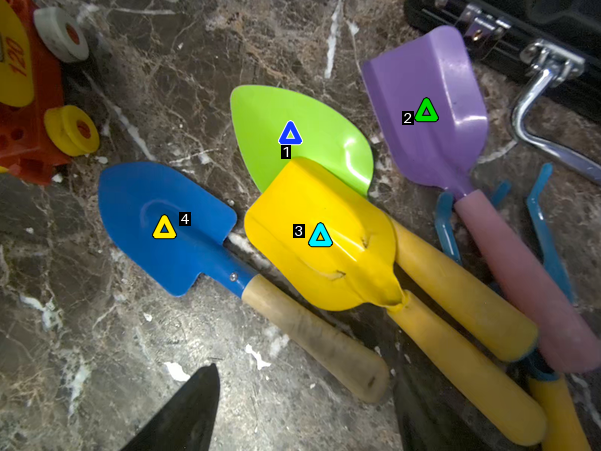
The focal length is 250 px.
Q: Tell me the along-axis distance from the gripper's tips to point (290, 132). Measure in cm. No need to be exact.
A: 11
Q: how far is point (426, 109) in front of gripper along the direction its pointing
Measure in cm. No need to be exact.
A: 12
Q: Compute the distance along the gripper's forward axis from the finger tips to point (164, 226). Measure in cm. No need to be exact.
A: 8
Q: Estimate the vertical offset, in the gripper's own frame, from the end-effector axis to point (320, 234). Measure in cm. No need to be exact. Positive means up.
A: 2
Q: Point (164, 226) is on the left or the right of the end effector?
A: left
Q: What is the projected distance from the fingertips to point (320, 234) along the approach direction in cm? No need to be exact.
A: 6
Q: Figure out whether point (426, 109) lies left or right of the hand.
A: right
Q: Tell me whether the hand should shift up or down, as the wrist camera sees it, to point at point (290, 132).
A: up
